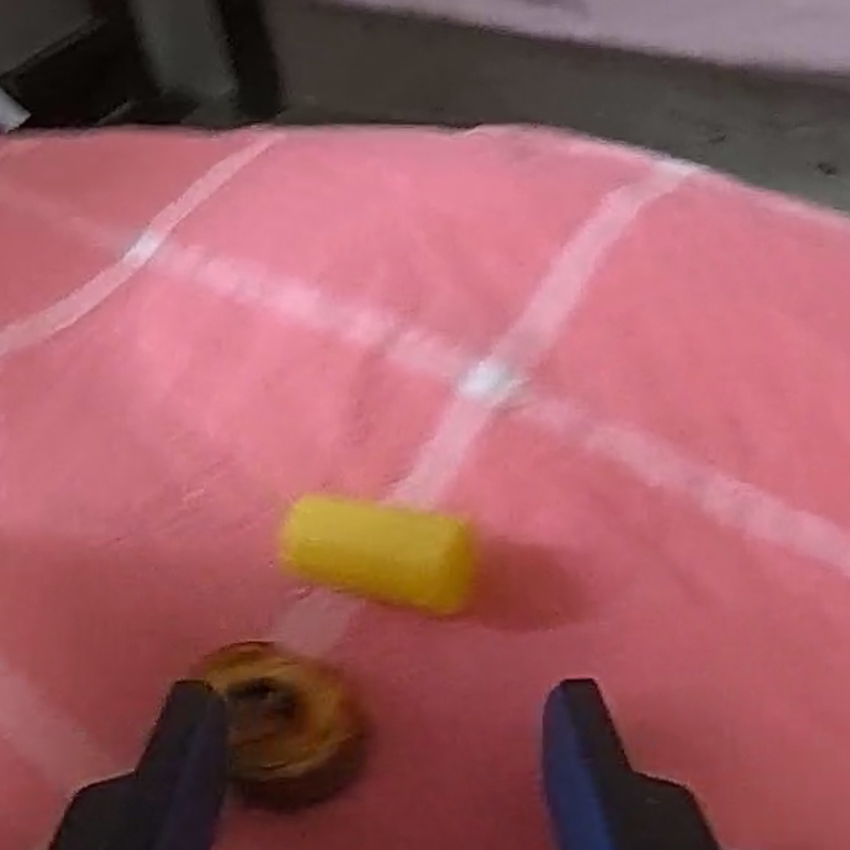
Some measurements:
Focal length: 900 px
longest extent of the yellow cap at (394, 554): 32 mm
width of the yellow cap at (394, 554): 14 mm
